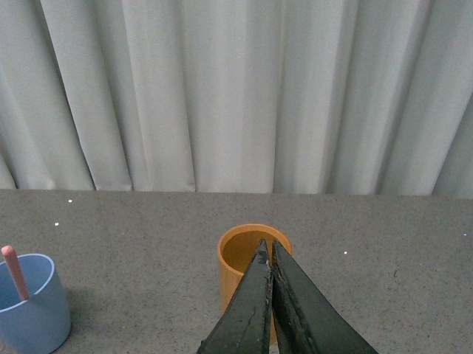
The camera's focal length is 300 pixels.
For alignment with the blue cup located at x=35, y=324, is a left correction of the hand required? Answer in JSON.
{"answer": true}
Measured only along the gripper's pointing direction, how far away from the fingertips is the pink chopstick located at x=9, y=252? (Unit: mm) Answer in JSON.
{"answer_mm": 99}
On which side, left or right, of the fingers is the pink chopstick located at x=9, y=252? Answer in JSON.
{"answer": "left"}
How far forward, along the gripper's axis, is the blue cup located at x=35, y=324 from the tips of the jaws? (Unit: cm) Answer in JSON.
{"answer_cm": 11}
